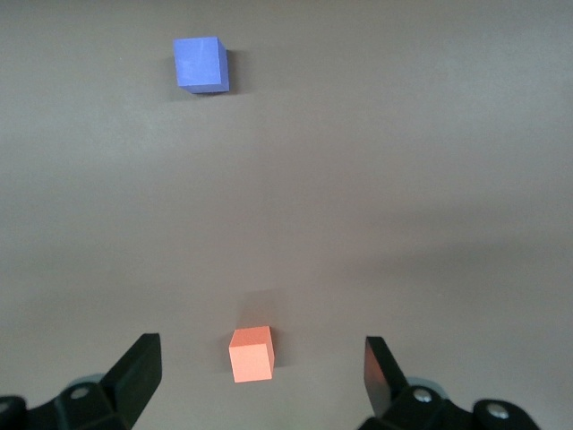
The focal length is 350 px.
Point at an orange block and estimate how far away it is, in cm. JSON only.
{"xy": [251, 353], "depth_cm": 54.4}
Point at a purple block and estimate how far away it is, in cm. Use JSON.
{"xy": [199, 64], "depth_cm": 45.8}
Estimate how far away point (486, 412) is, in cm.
9.5
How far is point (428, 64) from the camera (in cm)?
51.3
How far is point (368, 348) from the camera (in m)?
0.139
